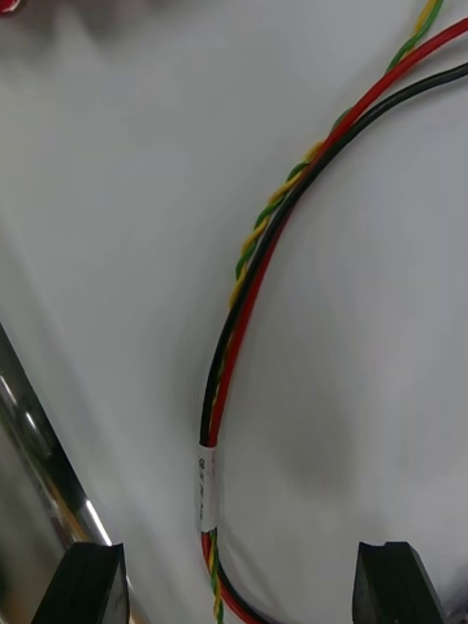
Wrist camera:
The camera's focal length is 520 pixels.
In three-dimensional space, how far apart are the spot at pixel 135,268 and the spot at pixel 306,190? Answer: 3.9 cm
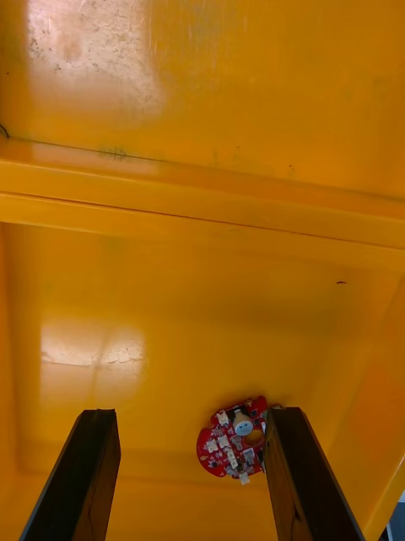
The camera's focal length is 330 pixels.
In three-dimensional space, how far apart are the spot at pixel 353,79 and the spot at pixel 106,217? Answer: 17.4 cm
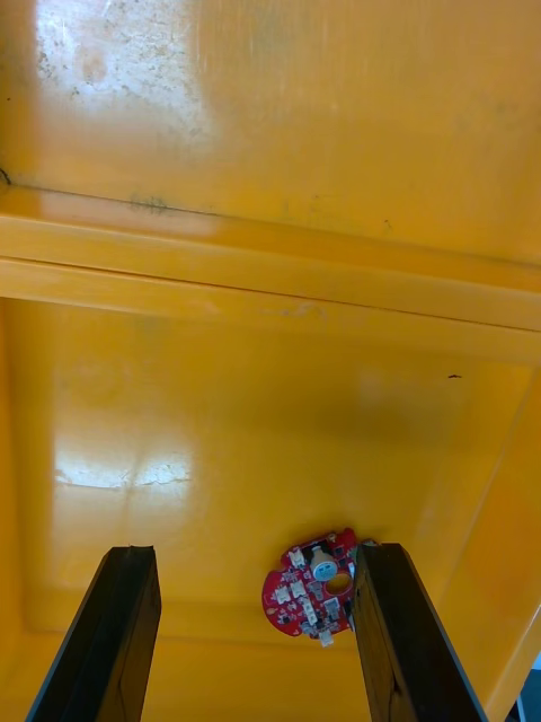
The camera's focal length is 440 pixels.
In three-dimensional space, how far apart are the spot at pixel 180,143 and the spot at pixel 502,21? Answer: 15.2 cm
